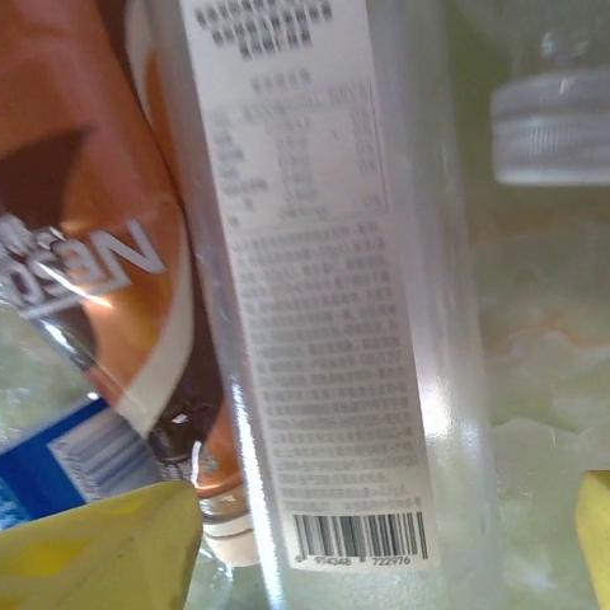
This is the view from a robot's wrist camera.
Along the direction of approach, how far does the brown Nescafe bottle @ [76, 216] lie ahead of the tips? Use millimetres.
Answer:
about 29 mm
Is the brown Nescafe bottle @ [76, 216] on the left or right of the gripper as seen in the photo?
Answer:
left
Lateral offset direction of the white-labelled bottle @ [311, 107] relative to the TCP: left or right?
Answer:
left
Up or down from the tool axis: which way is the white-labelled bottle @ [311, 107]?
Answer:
up
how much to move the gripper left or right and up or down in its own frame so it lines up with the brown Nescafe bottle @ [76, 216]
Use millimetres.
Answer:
63 mm to the left, 47 mm up
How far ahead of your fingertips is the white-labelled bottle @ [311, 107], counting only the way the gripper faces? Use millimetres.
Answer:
about 22 mm
